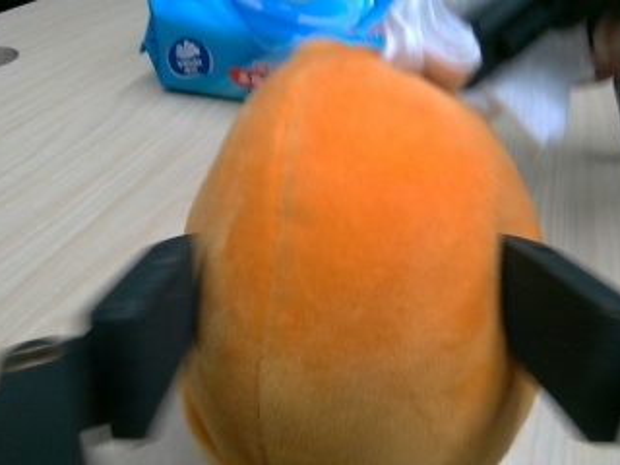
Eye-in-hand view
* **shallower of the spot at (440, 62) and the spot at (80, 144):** The spot at (440, 62)
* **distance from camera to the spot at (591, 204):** 25.2 cm
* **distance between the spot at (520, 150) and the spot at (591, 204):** 6.1 cm
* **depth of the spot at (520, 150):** 29.0 cm
